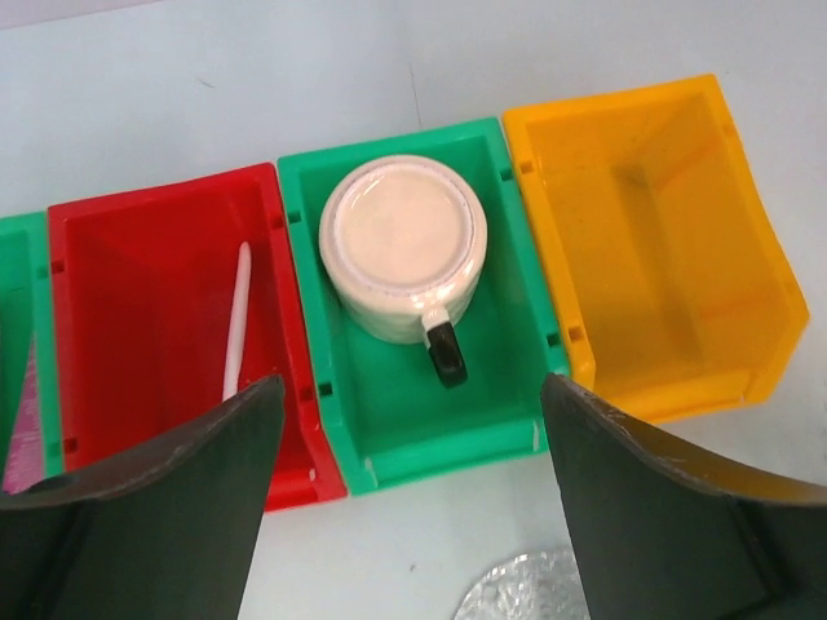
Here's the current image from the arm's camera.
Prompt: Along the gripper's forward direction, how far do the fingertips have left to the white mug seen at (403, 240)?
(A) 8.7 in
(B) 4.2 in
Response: (B)

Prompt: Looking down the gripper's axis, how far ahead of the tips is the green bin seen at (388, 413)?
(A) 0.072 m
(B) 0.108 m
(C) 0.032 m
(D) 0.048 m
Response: (A)

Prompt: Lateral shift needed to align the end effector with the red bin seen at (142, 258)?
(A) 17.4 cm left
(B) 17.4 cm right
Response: (A)

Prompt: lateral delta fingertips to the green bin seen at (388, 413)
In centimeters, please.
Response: 1.6 cm left.

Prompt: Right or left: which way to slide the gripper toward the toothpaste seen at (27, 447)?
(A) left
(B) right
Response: (A)

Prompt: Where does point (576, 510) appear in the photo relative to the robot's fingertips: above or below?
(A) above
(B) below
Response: (B)

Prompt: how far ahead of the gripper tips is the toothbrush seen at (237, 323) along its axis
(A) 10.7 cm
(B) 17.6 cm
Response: (A)

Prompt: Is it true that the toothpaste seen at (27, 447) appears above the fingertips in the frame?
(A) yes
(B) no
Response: (B)

